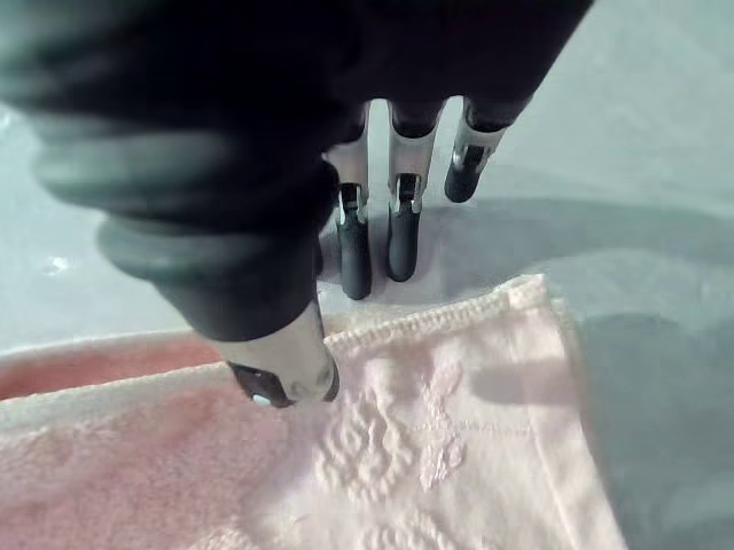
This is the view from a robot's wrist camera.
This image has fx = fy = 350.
(1) From where this photo was taken, how far away is the surface at (522, 205)?
Solution: It's roughly 6.9 in from the lens.
(2) Estimate how far from the lens the surface at (406, 317) is.
Solution: Depth: 6.1 in.
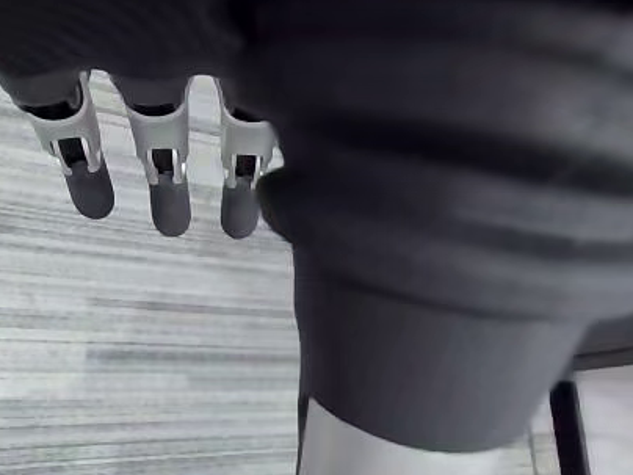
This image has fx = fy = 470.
(3) From where this photo was taken, how far away is the surface at (8, 275)?
Solution: It's roughly 21.3 in from the lens.
(4) Estimate how far from the lens the surface at (13, 129) is.
Solution: Depth: 23.6 in.
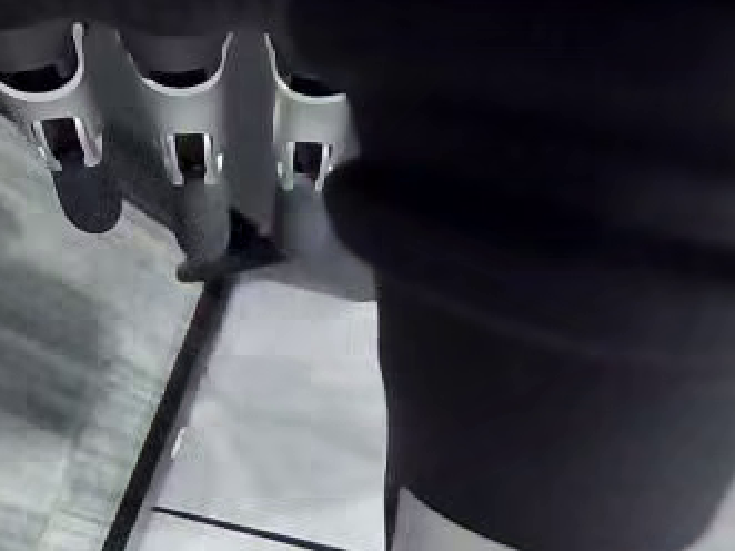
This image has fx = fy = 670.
(5) From where this photo was taken, how far away is the surface at (591, 185)?
Solution: It's roughly 2.1 in from the lens.
(6) Estimate how far from the lens the surface at (673, 507) is.
Solution: Depth: 2.5 in.
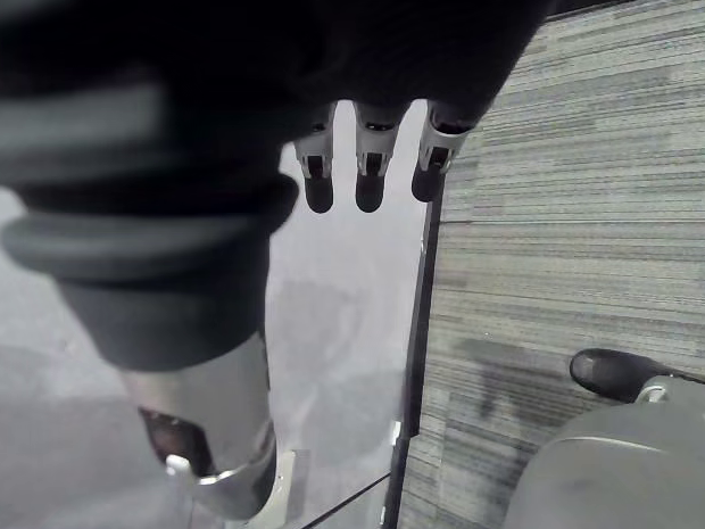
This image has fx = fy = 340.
(7) From where this photo was taken, how far away is the surface at (661, 507)?
Solution: It's roughly 4.5 in from the lens.
(8) Estimate how far from the lens the surface at (187, 513) is.
Solution: Depth: 11.9 in.
